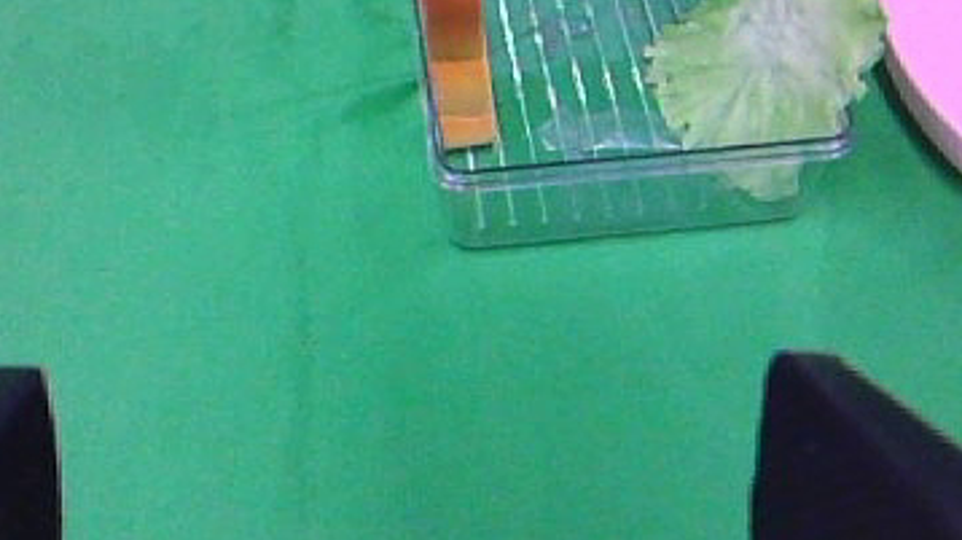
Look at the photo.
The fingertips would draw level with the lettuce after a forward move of 332 mm.
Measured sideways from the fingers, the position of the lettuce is 132 mm to the right.
